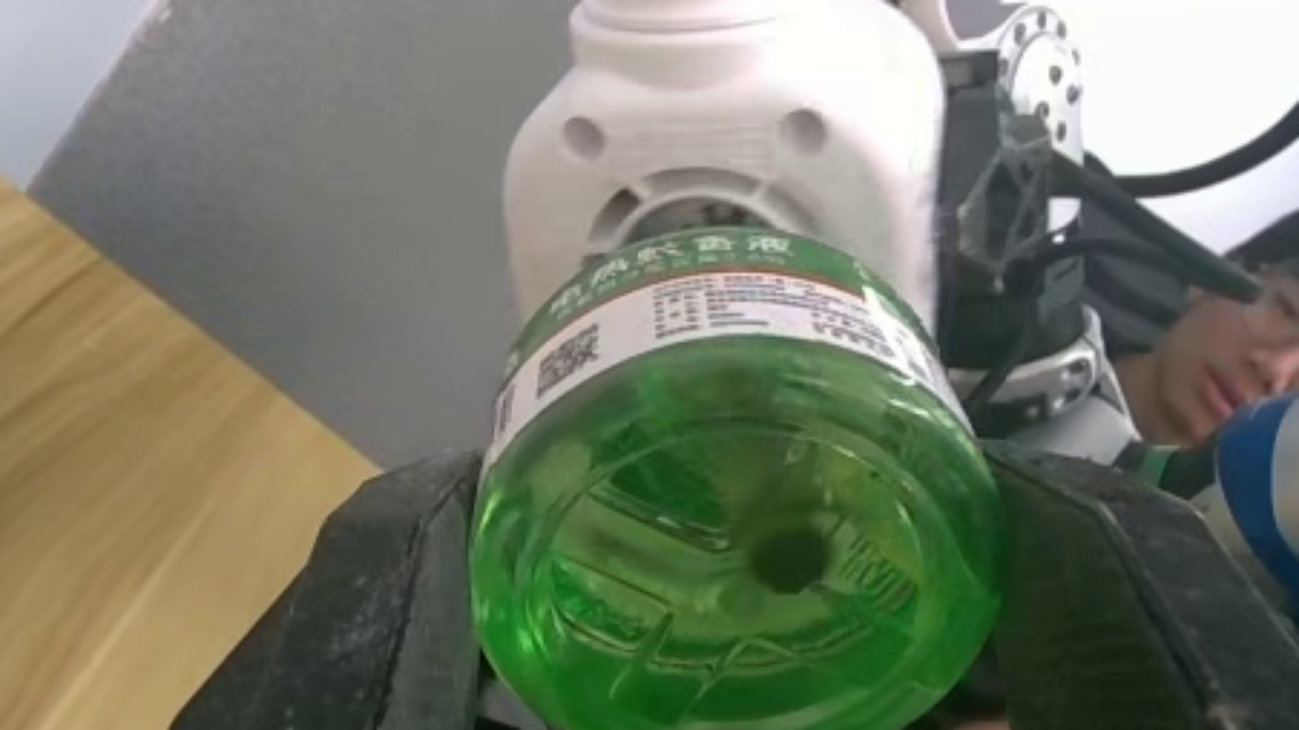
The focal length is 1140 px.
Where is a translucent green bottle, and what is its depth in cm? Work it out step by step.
Pixel: (737, 541)
Endpoints: (481, 502), (998, 502)
Span in the image = 998 - 481 = 517 px
Physical span ~ 4.2 cm
Distance from the camera = focal length * physical span / span in the image = 1140 * 4.2 / 517 = 9.3 cm
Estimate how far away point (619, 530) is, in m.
0.10
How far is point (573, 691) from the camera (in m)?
0.10
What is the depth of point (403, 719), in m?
0.07
